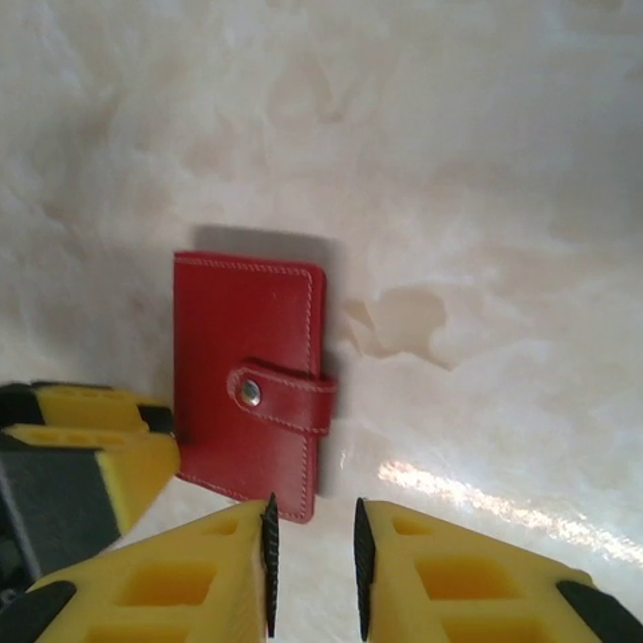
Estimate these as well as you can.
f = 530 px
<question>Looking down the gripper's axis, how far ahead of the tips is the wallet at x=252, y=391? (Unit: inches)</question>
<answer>4.1 in or so.</answer>
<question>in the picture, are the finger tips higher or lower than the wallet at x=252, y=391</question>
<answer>In the picture, the finger tips appear lower than the wallet at x=252, y=391.</answer>
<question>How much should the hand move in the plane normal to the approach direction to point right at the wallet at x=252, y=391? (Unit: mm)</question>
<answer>Move 24 mm left and 39 mm down.</answer>
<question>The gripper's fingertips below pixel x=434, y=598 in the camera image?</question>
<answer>No.</answer>
